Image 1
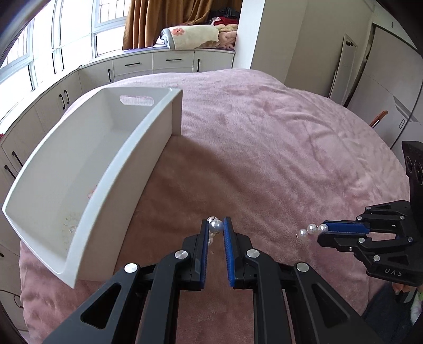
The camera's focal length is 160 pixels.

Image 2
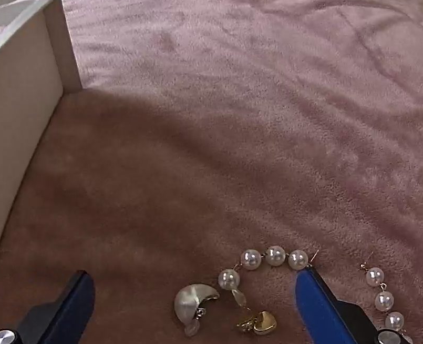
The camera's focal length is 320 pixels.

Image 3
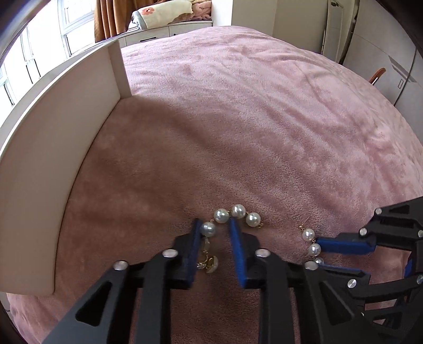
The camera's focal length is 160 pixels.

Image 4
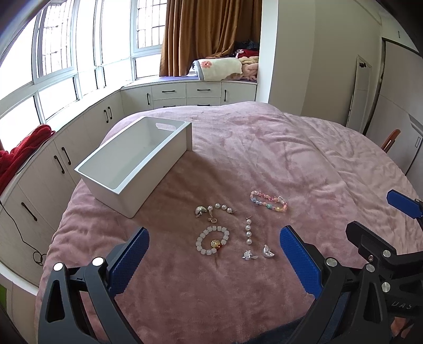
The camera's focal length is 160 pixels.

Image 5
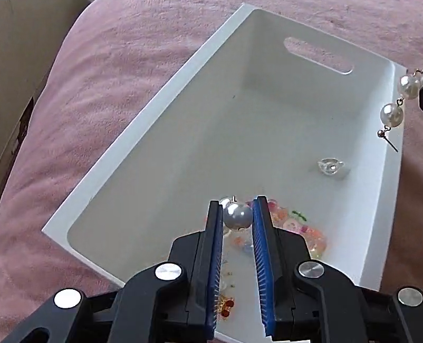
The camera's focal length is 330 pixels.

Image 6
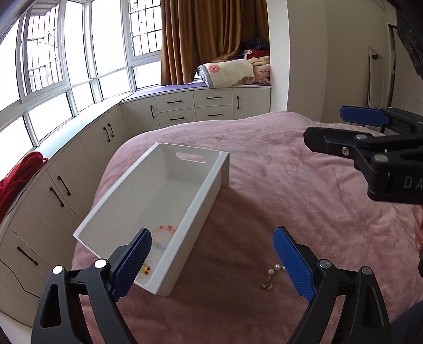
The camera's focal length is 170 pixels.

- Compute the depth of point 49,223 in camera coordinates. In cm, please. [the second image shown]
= 18.5
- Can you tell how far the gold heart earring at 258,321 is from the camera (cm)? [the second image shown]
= 15.3
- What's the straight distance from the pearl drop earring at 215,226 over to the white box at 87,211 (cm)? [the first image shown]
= 10.2
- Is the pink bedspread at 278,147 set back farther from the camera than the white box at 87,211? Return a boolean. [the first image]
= true
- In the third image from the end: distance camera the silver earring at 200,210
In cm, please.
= 34.8
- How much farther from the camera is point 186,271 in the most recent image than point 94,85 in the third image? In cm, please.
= 12.9
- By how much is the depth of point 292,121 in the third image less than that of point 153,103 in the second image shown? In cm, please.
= 8.5
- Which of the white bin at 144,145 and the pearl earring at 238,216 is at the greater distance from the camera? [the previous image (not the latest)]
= white bin
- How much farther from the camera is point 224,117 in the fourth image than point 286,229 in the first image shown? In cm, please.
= 42.8
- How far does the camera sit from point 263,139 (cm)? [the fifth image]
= 33.6
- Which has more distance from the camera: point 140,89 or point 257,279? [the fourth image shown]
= point 140,89
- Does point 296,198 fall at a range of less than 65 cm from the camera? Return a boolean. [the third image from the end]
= true
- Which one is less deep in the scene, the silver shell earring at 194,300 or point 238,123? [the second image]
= silver shell earring at 194,300
